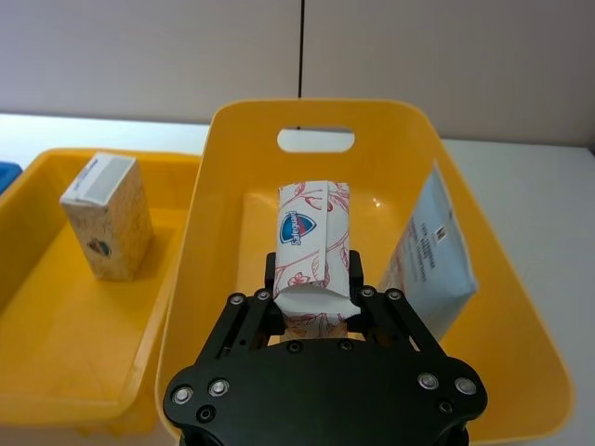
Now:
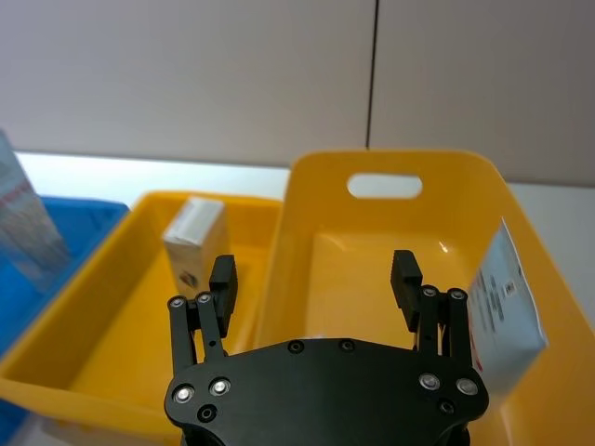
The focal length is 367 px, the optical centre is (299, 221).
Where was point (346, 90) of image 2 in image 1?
[273, 34]
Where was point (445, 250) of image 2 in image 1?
[378, 204]
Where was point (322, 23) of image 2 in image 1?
out of view
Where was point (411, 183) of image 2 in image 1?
[344, 136]
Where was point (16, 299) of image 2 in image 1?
out of view
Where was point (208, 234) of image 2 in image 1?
[116, 194]
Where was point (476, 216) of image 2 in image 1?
[408, 169]
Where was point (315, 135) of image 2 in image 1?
[242, 85]
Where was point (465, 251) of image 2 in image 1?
[397, 205]
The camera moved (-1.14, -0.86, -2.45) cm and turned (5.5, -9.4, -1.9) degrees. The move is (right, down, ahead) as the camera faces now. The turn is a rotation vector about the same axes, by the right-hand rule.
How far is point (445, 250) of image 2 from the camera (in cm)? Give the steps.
Match in image 1: (378, 204)
Lens distortion: small
Corrected for the turn = (378, 204) rotated by (-5.5, 9.4, 1.9) degrees = (444, 243)
Disparity in y = 243 − 250 = -7 px, too small to triangulate
Depth ≈ 42.7 cm
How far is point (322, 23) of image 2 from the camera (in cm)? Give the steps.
Match in image 1: out of view, so can't triangulate
Depth ≈ 39.8 cm
